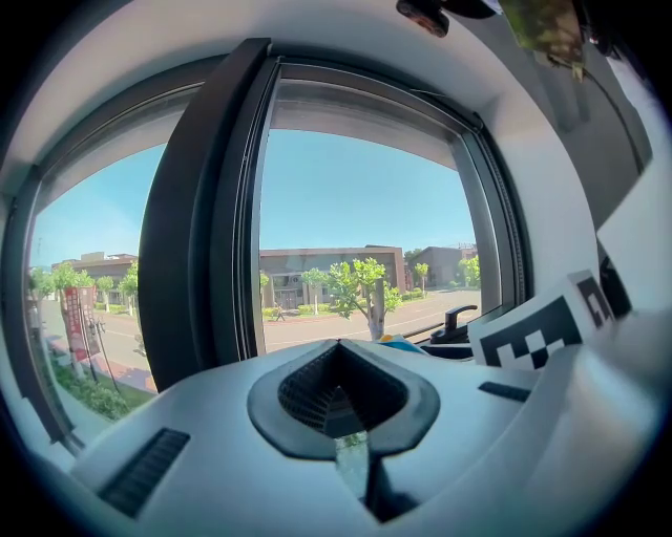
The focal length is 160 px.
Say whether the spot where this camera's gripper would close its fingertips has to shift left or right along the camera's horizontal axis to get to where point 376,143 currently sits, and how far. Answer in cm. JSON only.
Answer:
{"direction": "right", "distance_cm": 14.6}

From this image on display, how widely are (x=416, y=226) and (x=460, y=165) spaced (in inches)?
15.49

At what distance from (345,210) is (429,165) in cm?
46.6

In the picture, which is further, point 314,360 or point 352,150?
point 352,150

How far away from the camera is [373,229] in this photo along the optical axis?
52.4 cm

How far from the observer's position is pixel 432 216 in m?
0.58

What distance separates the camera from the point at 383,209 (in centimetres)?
52.9

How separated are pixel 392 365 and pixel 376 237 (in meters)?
0.49

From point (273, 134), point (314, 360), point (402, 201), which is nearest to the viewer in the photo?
point (314, 360)

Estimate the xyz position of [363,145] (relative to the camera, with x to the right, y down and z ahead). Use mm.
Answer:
(103, -437, 489)

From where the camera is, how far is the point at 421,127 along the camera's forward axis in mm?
500

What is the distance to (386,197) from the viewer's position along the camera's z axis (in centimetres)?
52.9

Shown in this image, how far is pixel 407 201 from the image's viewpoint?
1.807 ft

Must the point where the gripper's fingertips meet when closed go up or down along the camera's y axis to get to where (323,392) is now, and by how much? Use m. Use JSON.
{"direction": "down", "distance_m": 0.029}

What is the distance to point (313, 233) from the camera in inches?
18.46

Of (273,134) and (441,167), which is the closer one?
(273,134)

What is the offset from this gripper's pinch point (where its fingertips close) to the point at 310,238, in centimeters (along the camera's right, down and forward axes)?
(-8.3, -13.5, 35.6)

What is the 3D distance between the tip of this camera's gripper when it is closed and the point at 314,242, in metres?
0.39

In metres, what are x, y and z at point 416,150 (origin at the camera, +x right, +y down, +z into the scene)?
(0.342, -0.489, 0.541)

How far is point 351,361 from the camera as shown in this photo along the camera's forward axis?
8.8cm

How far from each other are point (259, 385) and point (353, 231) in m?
0.49

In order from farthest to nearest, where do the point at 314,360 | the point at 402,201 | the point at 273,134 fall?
the point at 402,201 > the point at 273,134 > the point at 314,360

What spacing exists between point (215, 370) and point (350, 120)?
2.342ft

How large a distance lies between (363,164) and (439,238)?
431mm

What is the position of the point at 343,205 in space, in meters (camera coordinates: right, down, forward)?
(0.028, -0.197, 0.493)

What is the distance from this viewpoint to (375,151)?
50.3 centimetres

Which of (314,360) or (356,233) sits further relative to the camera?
(356,233)
